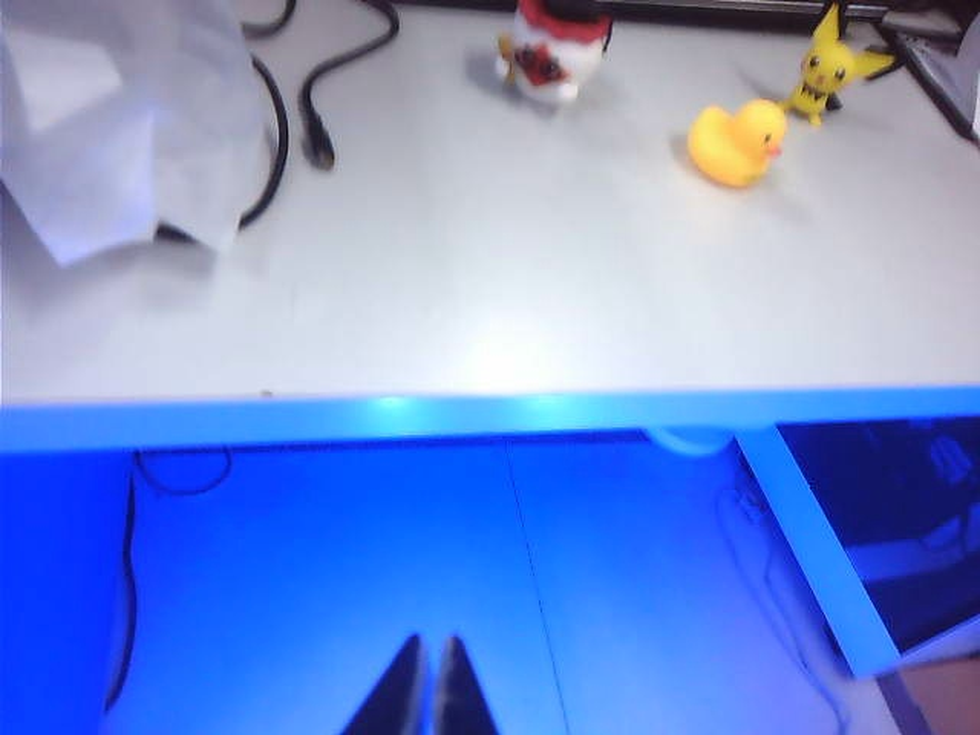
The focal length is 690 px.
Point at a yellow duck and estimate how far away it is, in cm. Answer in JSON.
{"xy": [732, 146], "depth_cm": 37.8}
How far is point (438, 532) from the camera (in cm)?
95.8
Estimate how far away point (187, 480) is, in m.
0.924
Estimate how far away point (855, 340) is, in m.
0.326
